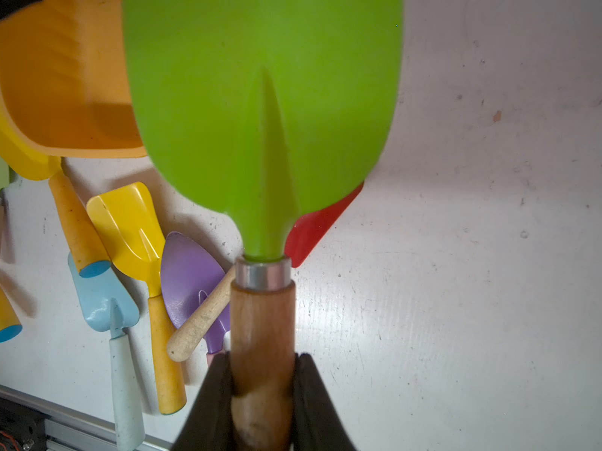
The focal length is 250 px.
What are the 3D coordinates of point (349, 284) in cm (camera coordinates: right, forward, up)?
(3.8, 21.7, -4.6)

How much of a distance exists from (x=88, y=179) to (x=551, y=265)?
39.6 cm

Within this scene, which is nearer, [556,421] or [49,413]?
[556,421]

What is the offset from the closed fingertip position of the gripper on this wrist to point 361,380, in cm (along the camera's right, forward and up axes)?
(6.3, 13.4, -7.5)

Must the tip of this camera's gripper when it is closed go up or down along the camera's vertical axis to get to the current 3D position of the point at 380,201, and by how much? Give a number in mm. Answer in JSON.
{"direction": "up", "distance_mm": 68}

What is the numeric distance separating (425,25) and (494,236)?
0.476ft

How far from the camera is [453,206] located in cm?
20.0

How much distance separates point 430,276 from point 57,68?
355mm

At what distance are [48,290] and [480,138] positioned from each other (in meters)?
0.440

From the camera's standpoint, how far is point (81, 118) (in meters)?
0.214

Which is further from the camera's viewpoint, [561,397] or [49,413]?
[49,413]

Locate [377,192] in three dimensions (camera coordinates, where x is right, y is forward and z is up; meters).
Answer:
(0.056, 0.204, 0.024)

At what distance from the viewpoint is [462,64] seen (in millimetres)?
186

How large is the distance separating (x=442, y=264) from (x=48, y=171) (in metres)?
0.374

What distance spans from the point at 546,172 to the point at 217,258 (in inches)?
9.91

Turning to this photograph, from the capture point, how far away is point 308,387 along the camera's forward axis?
2.96 inches

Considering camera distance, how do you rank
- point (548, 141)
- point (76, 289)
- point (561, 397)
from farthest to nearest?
1. point (76, 289)
2. point (561, 397)
3. point (548, 141)

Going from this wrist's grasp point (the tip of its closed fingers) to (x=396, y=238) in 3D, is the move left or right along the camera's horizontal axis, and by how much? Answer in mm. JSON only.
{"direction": "right", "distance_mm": 84}

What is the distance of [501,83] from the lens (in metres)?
0.186

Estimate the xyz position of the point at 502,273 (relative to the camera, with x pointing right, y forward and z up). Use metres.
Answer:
(0.142, 0.203, -0.032)

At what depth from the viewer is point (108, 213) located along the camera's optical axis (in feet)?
0.714

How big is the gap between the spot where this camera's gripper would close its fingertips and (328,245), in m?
0.129

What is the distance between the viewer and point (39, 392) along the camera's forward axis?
0.933ft

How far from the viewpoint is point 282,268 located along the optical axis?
0.077 meters

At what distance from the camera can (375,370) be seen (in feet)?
0.739

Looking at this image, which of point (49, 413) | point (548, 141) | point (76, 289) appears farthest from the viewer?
point (49, 413)

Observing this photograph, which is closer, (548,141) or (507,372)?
(548,141)
